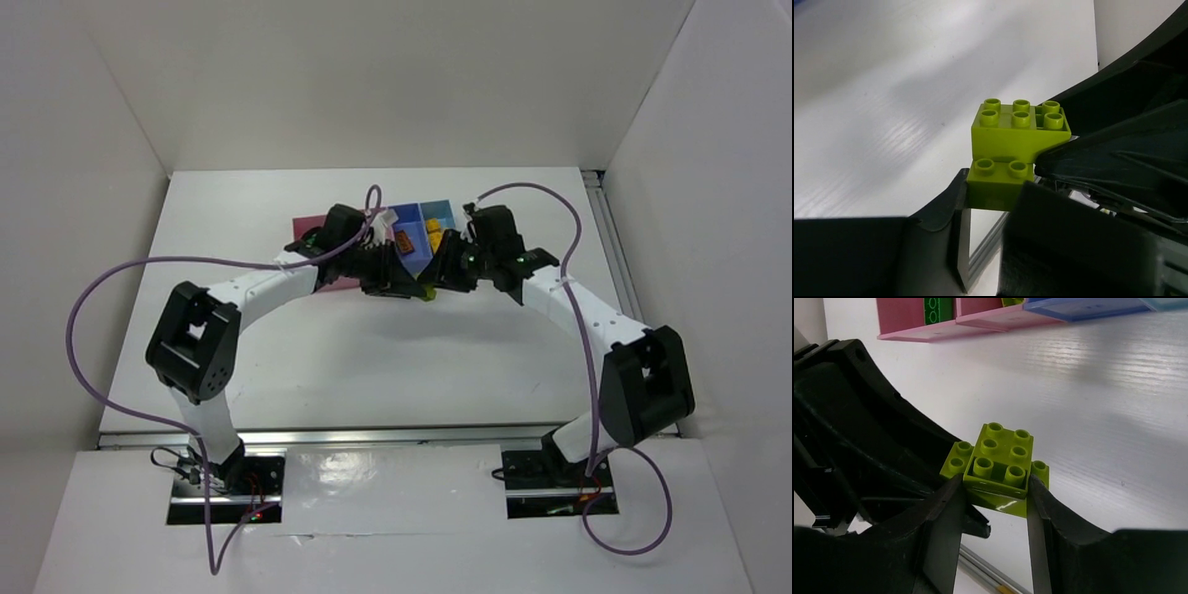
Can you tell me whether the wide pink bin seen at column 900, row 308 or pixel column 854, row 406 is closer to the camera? pixel column 854, row 406
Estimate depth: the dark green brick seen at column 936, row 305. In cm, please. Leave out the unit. 33
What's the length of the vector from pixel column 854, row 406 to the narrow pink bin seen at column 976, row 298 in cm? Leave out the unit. 18
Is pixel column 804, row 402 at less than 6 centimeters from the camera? nope
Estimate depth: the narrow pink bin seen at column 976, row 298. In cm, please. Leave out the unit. 26
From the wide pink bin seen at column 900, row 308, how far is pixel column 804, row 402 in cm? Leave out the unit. 28
